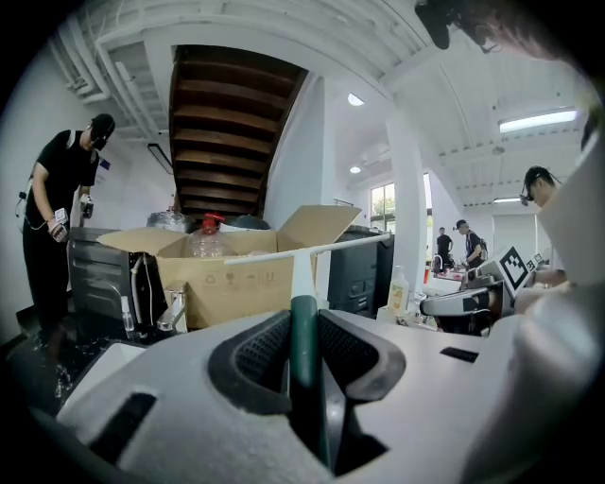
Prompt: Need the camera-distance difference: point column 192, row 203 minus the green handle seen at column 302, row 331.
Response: 1845mm more distance.

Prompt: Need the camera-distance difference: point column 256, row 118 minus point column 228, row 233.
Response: 379mm more distance.

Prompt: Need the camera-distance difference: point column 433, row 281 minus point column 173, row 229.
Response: 210mm more distance.

